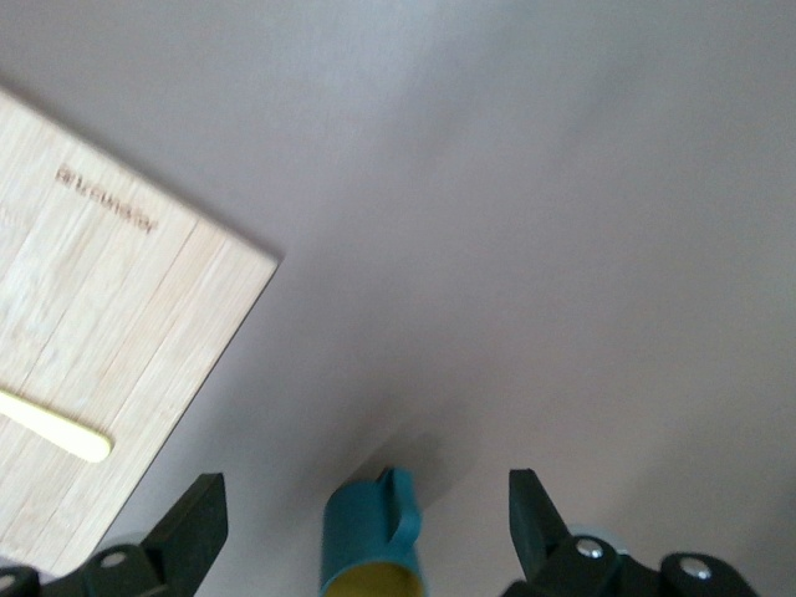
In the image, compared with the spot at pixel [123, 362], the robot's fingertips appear lower.
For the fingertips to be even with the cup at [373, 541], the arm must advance 161 mm.
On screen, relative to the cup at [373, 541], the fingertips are higher.
